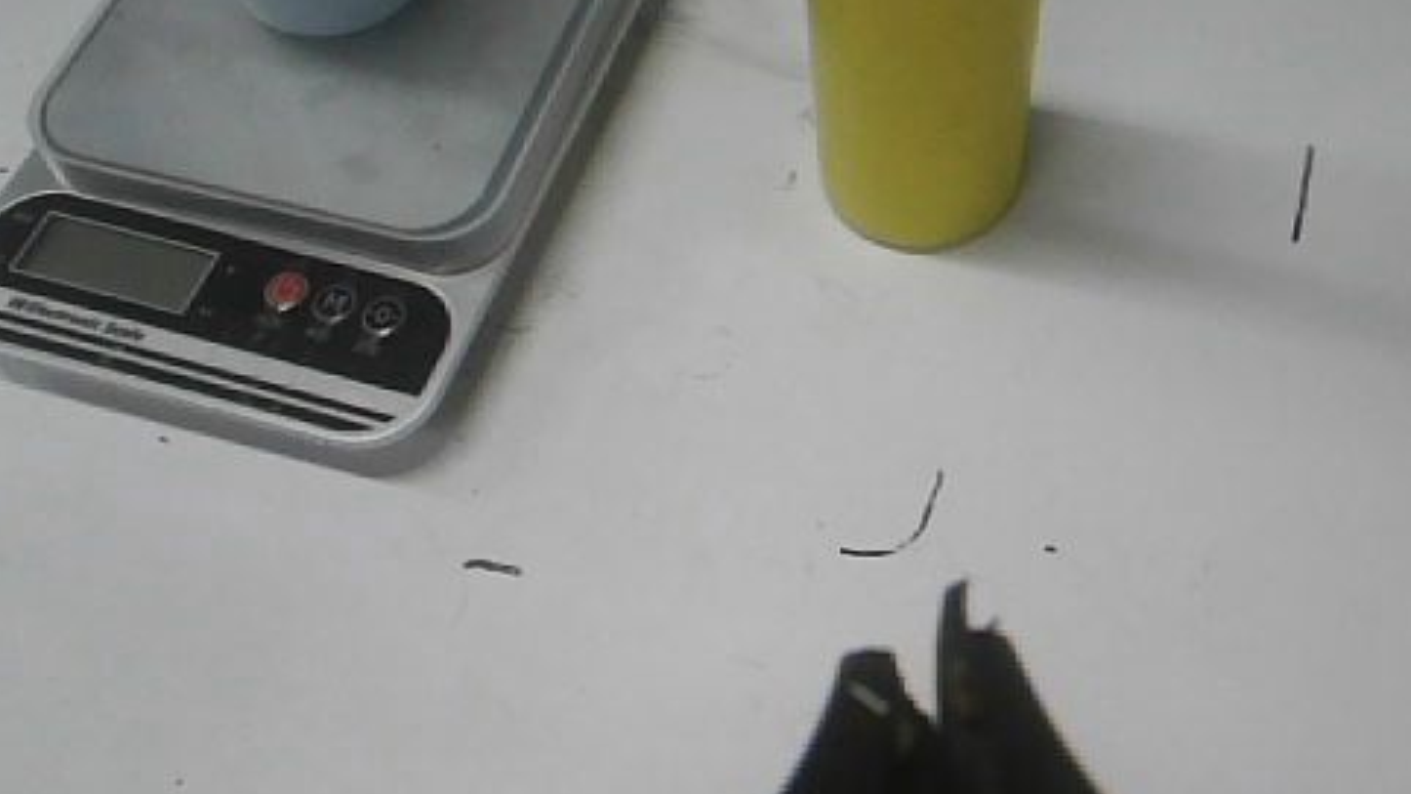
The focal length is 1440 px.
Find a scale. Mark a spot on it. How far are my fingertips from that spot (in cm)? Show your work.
Where the fingertips would meet: at (941, 757), depth: about 11.7 cm
Scale: at (259, 235), depth: about 41.0 cm
Ahead = object depth - fingertip depth = 41.0 - 11.7 = 29.3 cm
Right of the fingertips: about -18.5 cm
Down from the fingertips: about -6.7 cm
Straight-line distance = sqrt(ahead^2 + right^2 + down^2) = sqrt(29.3^2 + (-18.5)^2 + (-6.7)^2) = 35.3 cm
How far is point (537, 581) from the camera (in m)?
0.38
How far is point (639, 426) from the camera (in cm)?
40.5
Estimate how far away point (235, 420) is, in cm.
38.8
